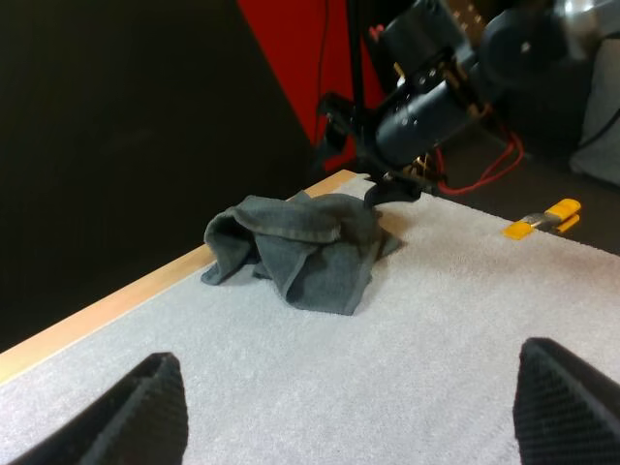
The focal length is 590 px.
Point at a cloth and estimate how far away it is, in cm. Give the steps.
Position in the image: (317, 246)
Opposite edges: (204, 236), (376, 258)
Size in the image = sqrt((376 - 204)^2 + (258 - 236)^2) = 173 px
True size: about 21.5 cm
Depth = focal length * true size / size in the image = 590 * 21.5 / 173 = 73.3 cm
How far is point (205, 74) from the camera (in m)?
1.306
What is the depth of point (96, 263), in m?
1.257
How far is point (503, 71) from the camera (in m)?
0.448
